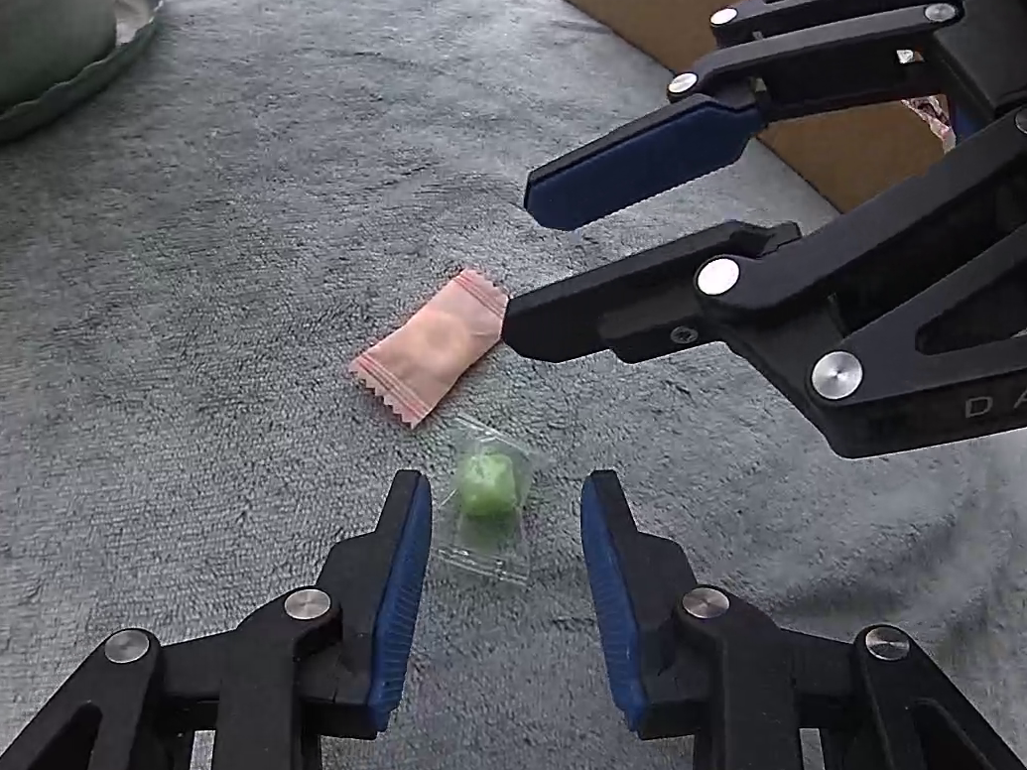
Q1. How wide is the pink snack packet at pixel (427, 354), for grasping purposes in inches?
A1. 0.8 inches

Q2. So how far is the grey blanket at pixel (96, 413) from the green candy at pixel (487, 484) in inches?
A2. 3.9 inches

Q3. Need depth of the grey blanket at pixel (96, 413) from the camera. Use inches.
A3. 4.9 inches

